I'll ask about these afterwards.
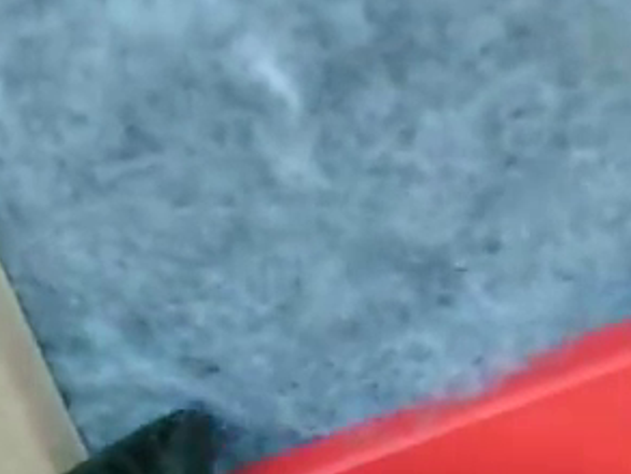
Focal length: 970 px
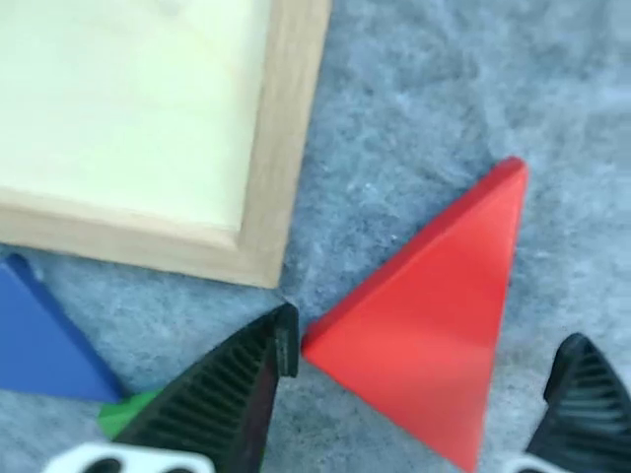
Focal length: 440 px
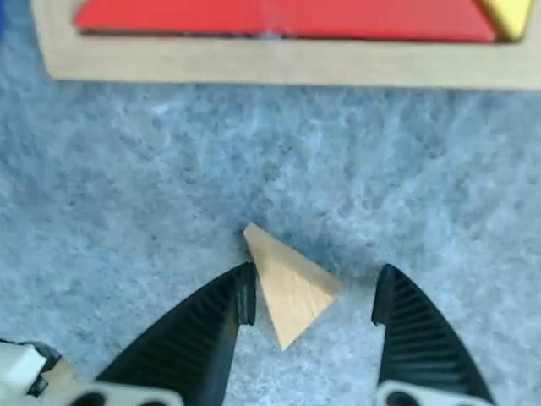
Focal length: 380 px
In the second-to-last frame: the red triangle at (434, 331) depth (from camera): 10.6cm
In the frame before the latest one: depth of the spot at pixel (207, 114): 9.1cm
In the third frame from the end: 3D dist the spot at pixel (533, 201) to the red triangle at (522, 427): 2.5cm
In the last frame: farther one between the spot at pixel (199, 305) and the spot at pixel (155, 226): the spot at pixel (155, 226)
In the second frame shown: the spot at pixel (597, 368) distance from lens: 9.3cm
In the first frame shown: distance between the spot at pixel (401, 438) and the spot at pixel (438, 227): 2.5cm
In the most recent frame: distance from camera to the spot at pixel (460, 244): 11.6cm
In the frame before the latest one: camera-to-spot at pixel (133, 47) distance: 8.5cm
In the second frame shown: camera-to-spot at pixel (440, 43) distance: 8.6cm
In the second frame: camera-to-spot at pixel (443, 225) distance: 9.7cm
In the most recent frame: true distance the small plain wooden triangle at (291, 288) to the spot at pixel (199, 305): 2.8cm
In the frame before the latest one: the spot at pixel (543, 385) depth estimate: 12.6cm
